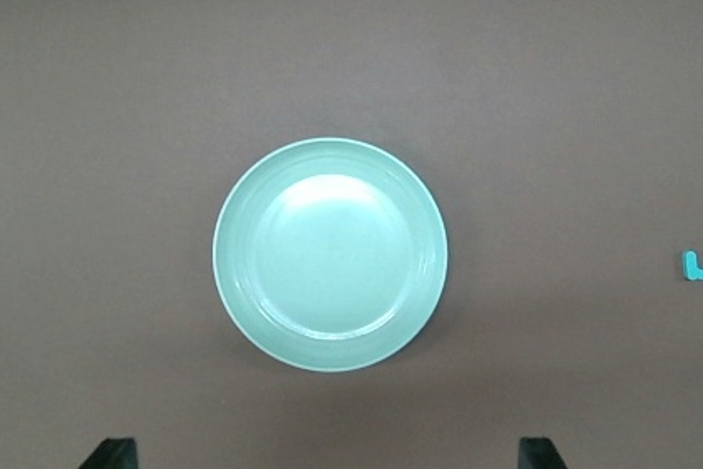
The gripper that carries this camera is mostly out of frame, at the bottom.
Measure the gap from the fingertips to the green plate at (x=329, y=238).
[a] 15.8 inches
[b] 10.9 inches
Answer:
[a] 15.8 inches
